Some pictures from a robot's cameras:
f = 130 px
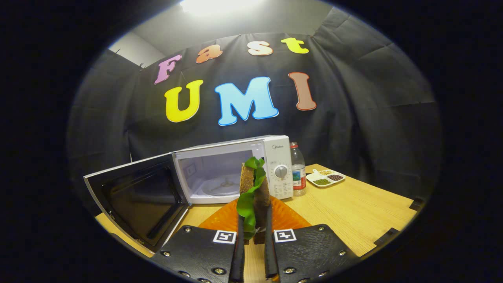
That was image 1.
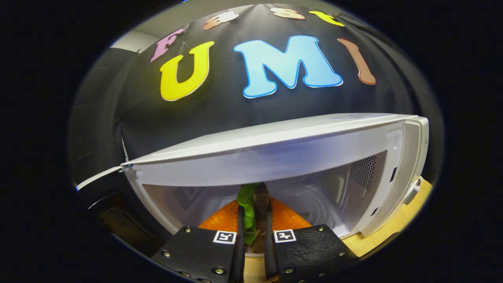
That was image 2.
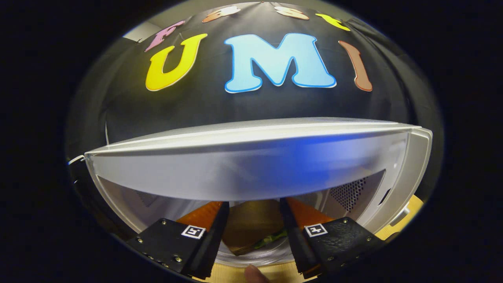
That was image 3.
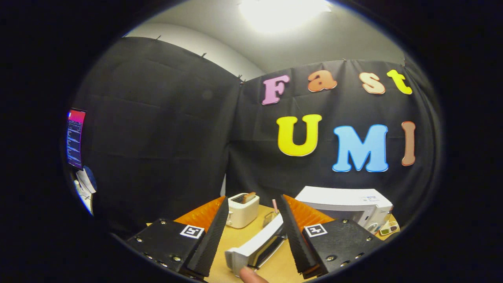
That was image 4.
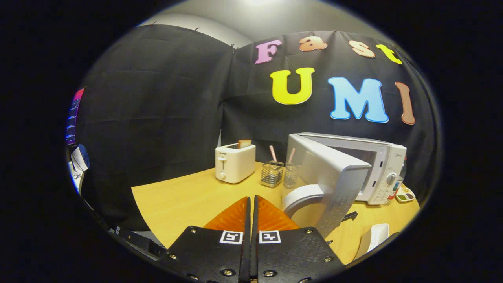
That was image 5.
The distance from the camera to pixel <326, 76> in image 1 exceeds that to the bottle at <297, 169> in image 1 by 10 inches.
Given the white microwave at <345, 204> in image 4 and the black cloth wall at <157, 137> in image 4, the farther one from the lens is the black cloth wall.
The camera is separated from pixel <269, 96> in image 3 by 13 inches.
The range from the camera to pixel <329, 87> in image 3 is 12 inches.
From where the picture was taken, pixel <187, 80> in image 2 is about 16 inches away.
